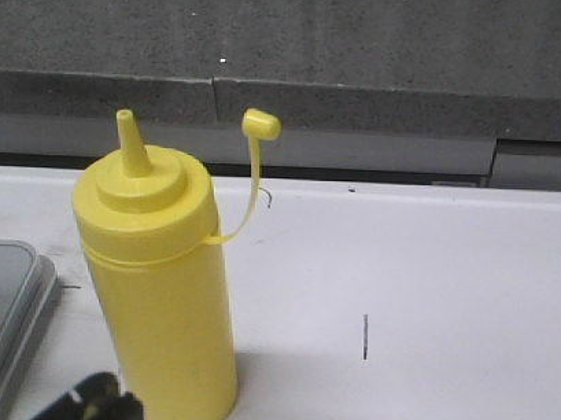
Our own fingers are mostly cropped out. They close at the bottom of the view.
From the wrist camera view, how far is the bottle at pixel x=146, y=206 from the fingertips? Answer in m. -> 0.196
